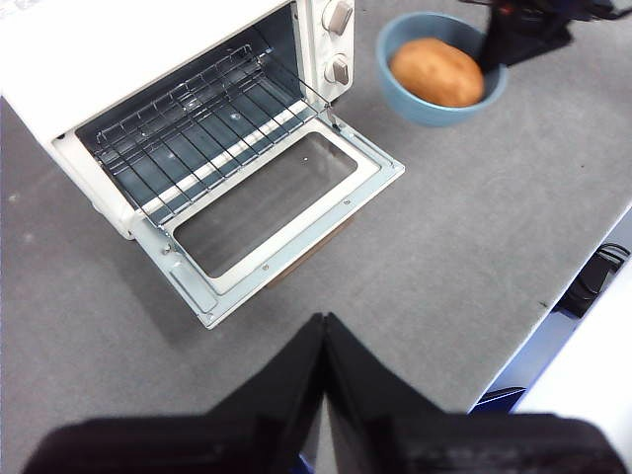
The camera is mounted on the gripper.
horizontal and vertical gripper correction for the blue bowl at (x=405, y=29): 8 centimeters to the right, 11 centimeters up
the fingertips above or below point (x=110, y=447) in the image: above
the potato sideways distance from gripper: 10 centimeters to the right
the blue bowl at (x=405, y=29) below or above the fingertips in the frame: above
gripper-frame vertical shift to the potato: 7 centimeters up
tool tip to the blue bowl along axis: 40 centimeters
